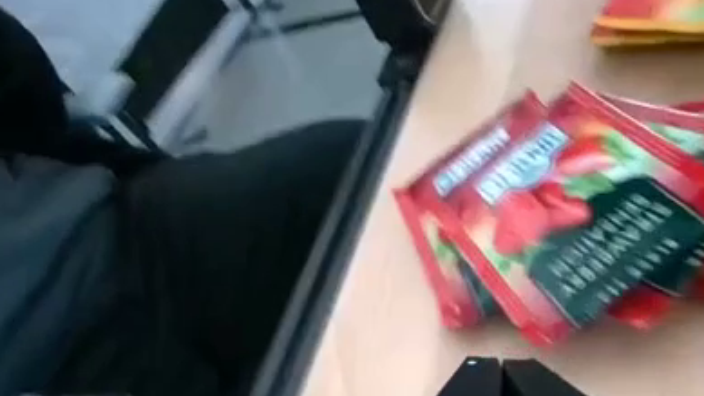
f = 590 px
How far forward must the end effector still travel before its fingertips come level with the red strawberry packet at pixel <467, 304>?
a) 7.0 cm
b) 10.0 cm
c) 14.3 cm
a
